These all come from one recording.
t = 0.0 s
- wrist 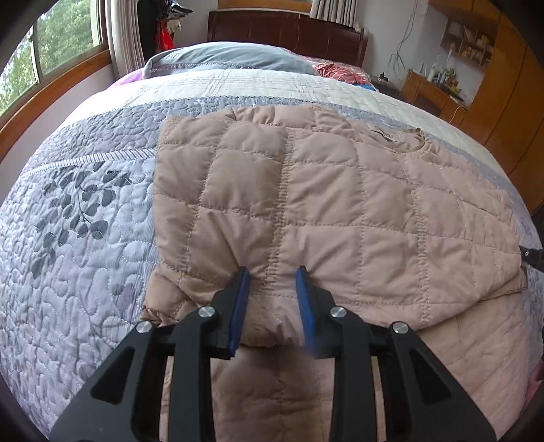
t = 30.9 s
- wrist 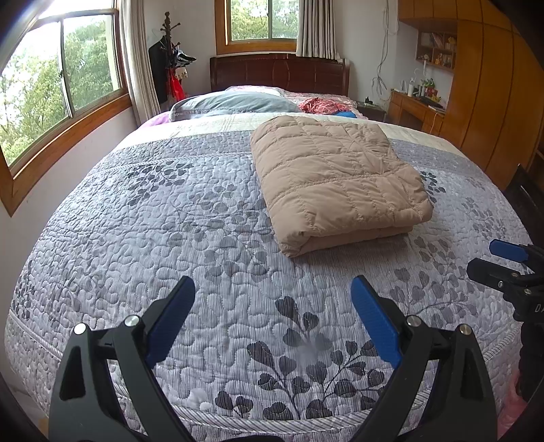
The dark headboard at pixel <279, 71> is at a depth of 83 in.
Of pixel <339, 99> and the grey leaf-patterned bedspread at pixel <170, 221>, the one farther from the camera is pixel <339, 99>.
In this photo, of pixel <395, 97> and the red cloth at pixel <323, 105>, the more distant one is pixel <395, 97>.
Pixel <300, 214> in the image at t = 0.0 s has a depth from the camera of 5 in.
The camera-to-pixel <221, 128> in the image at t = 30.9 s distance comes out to 23 in.
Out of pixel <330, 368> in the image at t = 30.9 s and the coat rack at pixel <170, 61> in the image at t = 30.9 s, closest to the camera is pixel <330, 368> in the image at t = 30.9 s.
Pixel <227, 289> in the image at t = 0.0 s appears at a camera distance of 4 in.
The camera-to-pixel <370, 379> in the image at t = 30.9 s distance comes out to 6 in.
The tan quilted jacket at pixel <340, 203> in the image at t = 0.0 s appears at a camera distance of 6 in.
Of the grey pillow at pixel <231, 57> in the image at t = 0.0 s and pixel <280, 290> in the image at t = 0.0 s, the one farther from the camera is the grey pillow at pixel <231, 57> in the image at t = 0.0 s.
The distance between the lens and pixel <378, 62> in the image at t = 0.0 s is 69 in.
